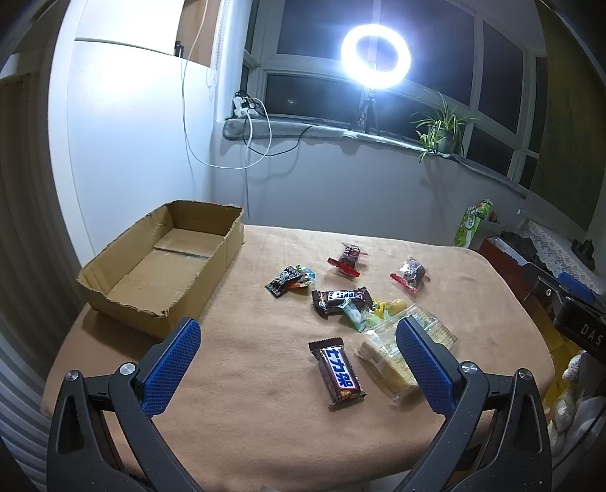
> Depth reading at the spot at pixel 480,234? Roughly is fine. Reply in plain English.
Somewhere near 812mm.
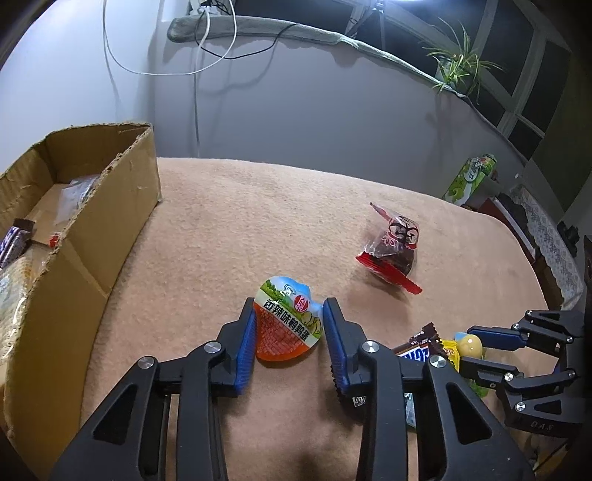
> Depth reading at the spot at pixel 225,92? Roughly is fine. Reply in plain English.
Somewhere near 477mm.
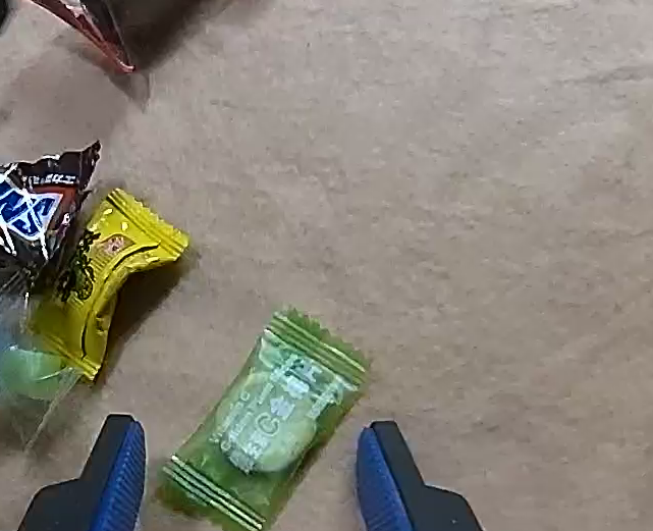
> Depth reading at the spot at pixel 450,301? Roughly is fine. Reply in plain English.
Somewhere near 136mm.
